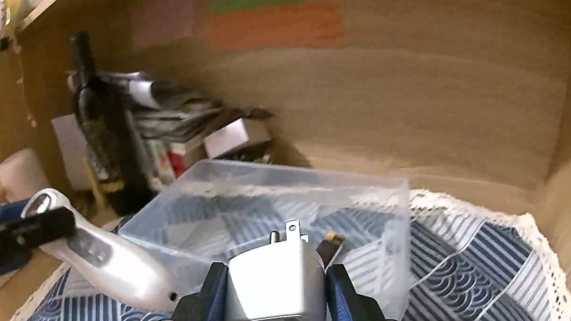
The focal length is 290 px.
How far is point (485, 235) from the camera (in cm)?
27.3
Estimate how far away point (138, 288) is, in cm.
12.1
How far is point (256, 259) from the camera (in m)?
0.108
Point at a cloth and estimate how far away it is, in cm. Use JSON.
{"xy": [496, 289], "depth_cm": 22.4}
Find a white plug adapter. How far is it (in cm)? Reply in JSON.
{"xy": [278, 289], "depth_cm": 9.8}
